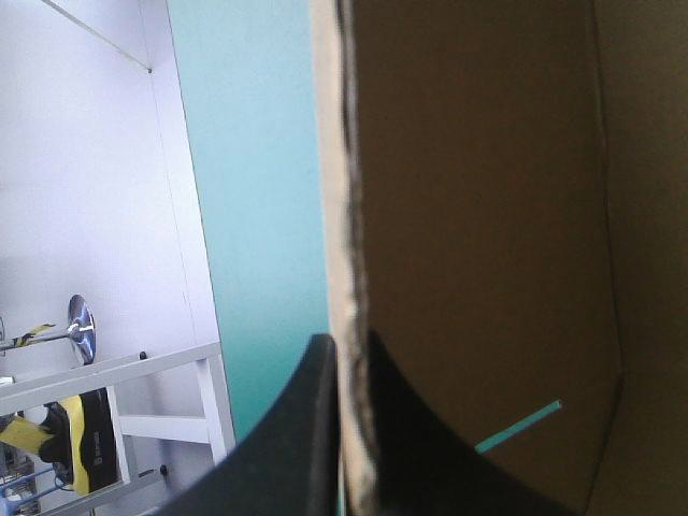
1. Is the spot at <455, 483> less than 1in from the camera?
No.
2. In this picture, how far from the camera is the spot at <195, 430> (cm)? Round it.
246cm.
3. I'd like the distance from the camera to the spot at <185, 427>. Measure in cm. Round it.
253cm.
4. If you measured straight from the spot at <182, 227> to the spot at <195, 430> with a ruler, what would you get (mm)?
1150mm.
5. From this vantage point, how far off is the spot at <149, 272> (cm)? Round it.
339cm.
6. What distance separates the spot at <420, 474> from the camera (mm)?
66mm.
